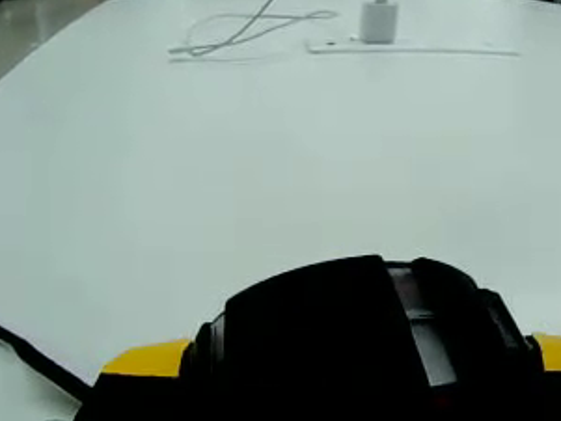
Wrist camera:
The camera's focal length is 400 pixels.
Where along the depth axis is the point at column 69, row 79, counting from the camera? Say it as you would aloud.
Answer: Forty-two centimetres
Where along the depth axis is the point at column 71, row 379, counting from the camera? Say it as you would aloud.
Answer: Thirteen centimetres
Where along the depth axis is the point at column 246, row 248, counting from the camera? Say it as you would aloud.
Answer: Twenty centimetres
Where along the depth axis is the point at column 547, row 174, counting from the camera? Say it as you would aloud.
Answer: Twenty-three centimetres
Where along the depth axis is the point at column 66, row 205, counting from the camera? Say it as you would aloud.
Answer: Twenty-four centimetres
